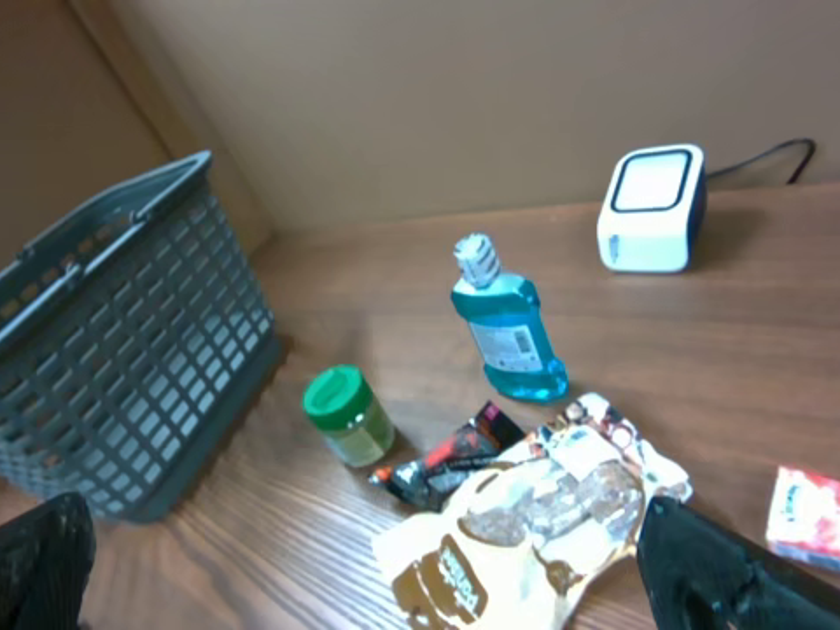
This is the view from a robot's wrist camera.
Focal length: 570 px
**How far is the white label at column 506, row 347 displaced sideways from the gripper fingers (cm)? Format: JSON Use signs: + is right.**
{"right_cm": 12.2}

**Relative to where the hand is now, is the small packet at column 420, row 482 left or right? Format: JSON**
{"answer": "right"}

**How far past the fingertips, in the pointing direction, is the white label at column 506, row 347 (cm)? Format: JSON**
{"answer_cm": 37.8}

